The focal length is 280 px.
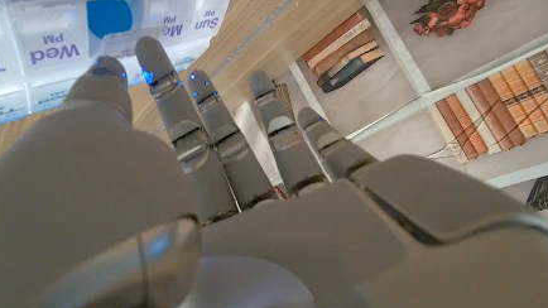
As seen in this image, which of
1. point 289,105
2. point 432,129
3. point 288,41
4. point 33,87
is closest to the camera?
point 33,87

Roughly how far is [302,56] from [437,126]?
261mm

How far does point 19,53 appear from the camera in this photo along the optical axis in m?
0.11

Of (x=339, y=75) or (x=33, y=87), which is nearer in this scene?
(x=33, y=87)

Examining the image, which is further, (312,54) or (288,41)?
(312,54)

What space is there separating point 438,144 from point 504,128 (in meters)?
0.08

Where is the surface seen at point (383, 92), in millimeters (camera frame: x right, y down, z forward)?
(192, -104, 538)

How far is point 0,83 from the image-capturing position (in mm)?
114

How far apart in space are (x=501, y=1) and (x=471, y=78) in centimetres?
10.1

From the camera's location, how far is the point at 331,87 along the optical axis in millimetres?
571

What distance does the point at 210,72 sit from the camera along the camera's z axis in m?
0.35

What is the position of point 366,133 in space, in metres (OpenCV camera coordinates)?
(0.172, -0.039, 0.571)

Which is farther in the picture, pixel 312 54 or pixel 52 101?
pixel 312 54

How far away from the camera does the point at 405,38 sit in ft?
1.64

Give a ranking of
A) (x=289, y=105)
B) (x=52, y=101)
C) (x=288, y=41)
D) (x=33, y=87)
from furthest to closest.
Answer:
(x=289, y=105) → (x=288, y=41) → (x=52, y=101) → (x=33, y=87)

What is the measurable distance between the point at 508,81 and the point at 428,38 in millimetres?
120

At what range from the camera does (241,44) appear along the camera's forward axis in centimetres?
32.9

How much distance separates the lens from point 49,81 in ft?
0.44

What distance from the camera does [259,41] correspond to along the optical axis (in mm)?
352

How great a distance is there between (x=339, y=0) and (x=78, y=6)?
36.3 centimetres

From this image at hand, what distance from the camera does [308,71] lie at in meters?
0.58

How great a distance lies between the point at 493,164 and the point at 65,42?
1.925 feet

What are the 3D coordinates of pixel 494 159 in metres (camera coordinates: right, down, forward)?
(0.337, 0.005, 0.501)
